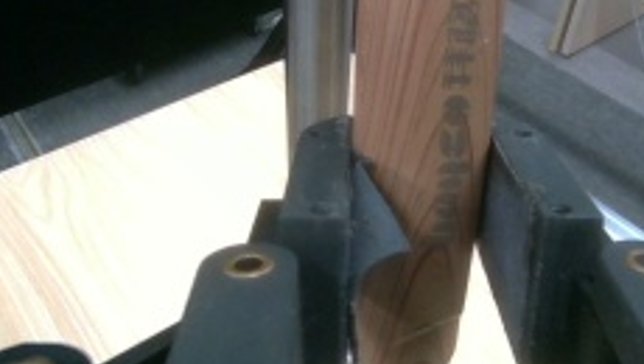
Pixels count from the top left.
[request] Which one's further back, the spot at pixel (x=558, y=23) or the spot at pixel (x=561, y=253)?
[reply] the spot at pixel (x=558, y=23)
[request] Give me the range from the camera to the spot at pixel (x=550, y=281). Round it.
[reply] 3 inches
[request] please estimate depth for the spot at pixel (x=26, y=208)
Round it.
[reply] 20 inches
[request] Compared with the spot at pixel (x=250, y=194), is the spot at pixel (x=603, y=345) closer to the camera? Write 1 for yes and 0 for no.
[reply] 1
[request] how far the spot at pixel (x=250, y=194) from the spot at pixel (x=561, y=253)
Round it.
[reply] 18 inches
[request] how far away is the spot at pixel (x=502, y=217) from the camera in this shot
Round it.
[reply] 3 inches
